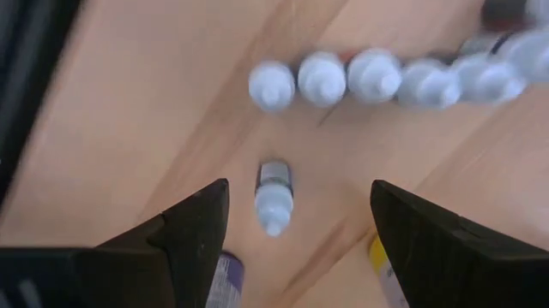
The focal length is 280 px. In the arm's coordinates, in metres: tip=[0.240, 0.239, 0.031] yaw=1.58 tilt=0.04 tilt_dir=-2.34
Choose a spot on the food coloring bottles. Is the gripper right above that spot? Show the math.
Food coloring bottles: at (375, 78)
Going straight down, the gripper lands at: (295, 163)
Gap right in the picture ≈ 0.023 m
Gap up in the picture ≈ 0.047 m
Picture right, in the arm's axes = (cos(yaw), sin(yaw)) = (cos(1.58), sin(1.58)) = (-0.009, 1.000)
Picture up, in the arm's axes = (-sin(yaw), cos(yaw)) = (-1.000, -0.009)
Move = gap right × picture right + gap up × picture up = 0.023 × (-0.009, 1.000) + 0.047 × (-1.000, -0.009) = (-0.047, 0.023) m
Goal = tip + move = (0.240, 0.239) + (-0.047, 0.023) = (0.193, 0.262) m
Length of the move = √((-0.047)² + 0.023²) = 0.052 m
Lined up (within 0.02 m)? 0.052 ≥ 0.02, so no
